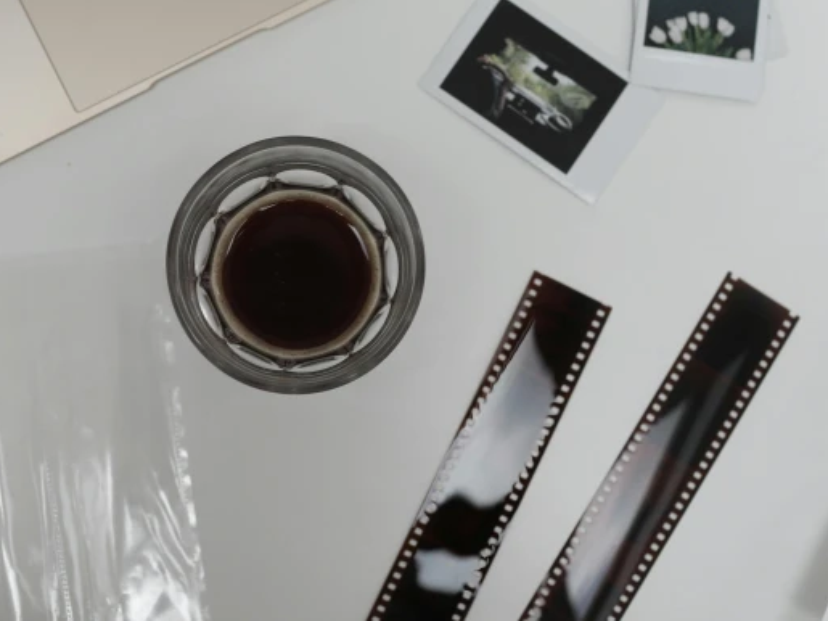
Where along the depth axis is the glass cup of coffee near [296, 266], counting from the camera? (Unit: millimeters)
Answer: approximately 524 millimeters
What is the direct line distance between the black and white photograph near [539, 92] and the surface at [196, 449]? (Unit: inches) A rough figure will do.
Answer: approximately 8 inches
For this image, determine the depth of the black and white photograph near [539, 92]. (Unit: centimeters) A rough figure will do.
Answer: approximately 53 centimeters
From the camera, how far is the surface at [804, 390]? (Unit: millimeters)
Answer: approximately 540 millimeters
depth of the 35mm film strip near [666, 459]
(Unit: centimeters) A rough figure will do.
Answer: approximately 53 centimeters
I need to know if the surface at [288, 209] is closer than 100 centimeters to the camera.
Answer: yes
